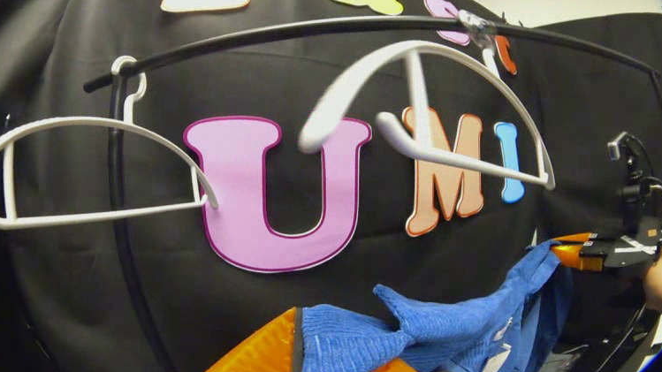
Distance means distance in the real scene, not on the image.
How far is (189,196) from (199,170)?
2.36 inches

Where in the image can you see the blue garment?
(449, 335)

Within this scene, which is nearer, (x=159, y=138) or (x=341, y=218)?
(x=159, y=138)

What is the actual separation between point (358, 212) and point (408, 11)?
627 millimetres

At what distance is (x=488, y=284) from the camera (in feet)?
2.583

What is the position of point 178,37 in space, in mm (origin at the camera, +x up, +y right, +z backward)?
(295, -260, -375)

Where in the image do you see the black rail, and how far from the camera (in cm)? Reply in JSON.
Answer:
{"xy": [272, 35], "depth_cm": 21.7}

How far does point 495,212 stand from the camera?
75.8 centimetres

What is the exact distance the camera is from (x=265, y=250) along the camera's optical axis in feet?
1.492

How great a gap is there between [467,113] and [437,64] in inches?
6.66

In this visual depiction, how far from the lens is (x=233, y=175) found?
424mm

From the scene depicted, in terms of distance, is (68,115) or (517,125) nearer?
(68,115)

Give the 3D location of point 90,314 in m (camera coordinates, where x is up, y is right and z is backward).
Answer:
(-0.255, -0.399, -0.299)

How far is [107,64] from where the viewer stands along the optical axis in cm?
32.4

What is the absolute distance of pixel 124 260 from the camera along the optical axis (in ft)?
0.717

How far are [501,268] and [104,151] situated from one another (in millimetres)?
1135

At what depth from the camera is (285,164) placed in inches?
18.22

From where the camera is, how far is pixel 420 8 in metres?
0.647

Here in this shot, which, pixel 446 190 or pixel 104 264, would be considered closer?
pixel 104 264

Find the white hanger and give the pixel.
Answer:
[430, 114]
